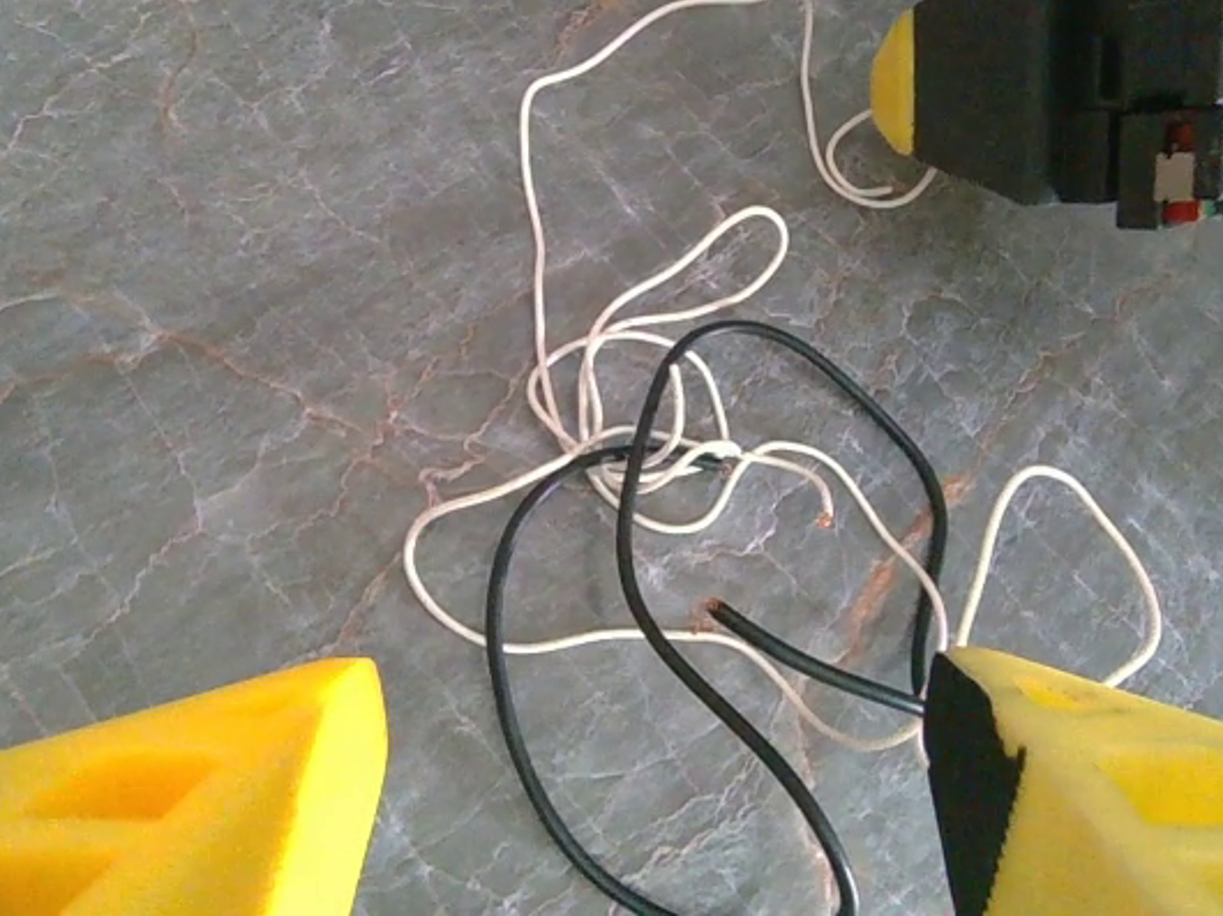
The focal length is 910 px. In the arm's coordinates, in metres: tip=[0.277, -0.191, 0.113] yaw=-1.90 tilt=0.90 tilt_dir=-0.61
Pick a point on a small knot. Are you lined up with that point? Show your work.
Small knot: pixel (649, 469)
Going straight down, the gripper lands at: (494, 722)
Offset right in the picture: about 0.033 m
Offset up in the picture: about 0.055 m
Picture right, in the arm's axes = (cos(yaw), sin(yaw)) = (cos(-1.90), sin(-1.90)) = (-0.323, -0.946)
Picture up, in the arm's axes = (-sin(yaw), cos(yaw)) = (0.946, -0.323)
Move = offset right * picture right + offset up * picture up = 0.033 * (-0.323, -0.946) + 0.055 * (0.946, -0.323) = (0.041, -0.049) m
New position = tip + move = (0.277, -0.191) + (0.041, -0.049) = (0.318, -0.240) m
Length of the move = sqrt(0.041^2 + (-0.049)^2) = 0.064 m
Lined up (within 0.02 m)? 0.064 >= 0.02, so no
